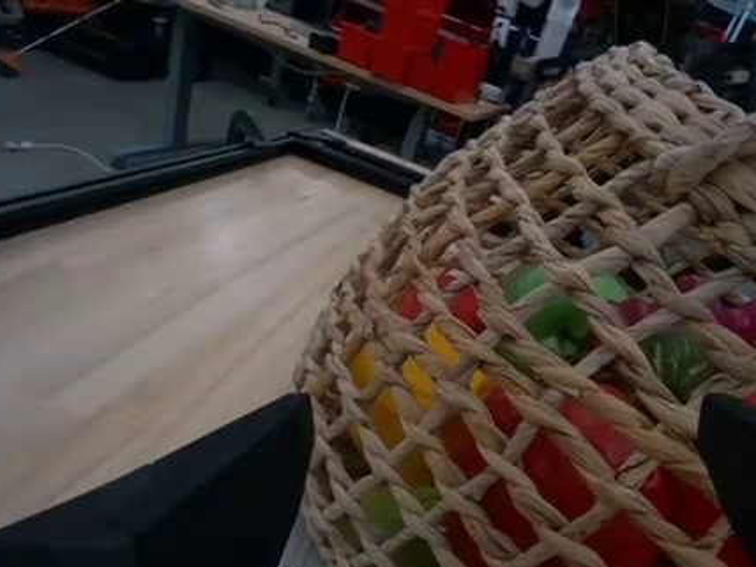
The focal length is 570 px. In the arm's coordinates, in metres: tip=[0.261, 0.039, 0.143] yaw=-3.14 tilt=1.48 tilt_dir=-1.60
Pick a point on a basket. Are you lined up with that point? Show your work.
Basket: at (594, 559)
Spot straight below the gripper: below the image
Gap right in the image ≈ 0.041 m
Gap up in the image ≈ 0.019 m
Image right, in the arm's axes = (cos(yaw), sin(yaw)) = (cos(-3.14), sin(-3.14)) = (-1.000, -0.002)
Image up, in the arm's axes = (-sin(yaw), cos(yaw)) = (0.002, -1.000)
Move = gap right · image right + gap up · image up = 0.041 · (-1.000, -0.002) + 0.019 · (0.002, -1.000) = (-0.041, -0.019) m
New position = tip + move = (0.261, 0.039) + (-0.041, -0.019) = (0.220, 0.020) m
Length of the move = √((-0.041)² + (-0.019)²) = 0.045 m
Lined up (within 0.02 m)? 0.045 ≥ 0.02, so no
